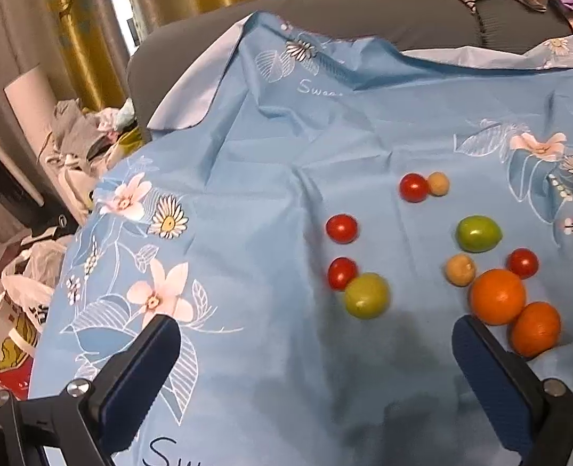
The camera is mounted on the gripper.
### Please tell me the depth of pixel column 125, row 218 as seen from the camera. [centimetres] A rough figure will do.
39 centimetres

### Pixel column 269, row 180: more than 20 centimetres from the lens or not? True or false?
True

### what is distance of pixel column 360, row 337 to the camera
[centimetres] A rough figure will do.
24 centimetres

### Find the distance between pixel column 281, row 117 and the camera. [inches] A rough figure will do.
20 inches

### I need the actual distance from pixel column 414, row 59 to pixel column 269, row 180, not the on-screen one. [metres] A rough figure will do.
0.41 metres

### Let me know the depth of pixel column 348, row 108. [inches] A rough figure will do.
19 inches

